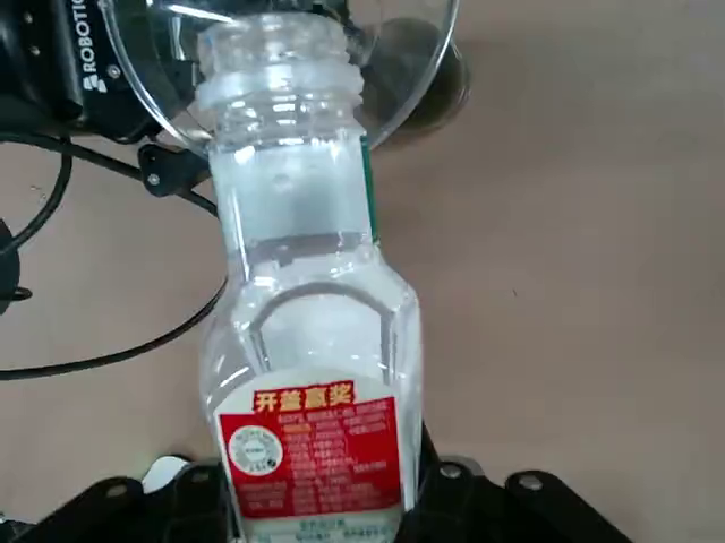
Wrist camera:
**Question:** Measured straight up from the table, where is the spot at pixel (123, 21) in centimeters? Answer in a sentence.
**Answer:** Its height is 38 cm.

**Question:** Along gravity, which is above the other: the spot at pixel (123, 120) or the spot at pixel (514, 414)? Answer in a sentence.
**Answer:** The spot at pixel (123, 120) is higher.

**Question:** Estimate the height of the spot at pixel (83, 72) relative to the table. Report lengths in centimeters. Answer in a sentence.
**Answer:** It's 35 cm up.

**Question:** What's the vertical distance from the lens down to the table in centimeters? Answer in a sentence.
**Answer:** It's 51 cm up.

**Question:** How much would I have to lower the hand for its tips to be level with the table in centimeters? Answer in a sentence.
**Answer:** The tips are 39 cm up.

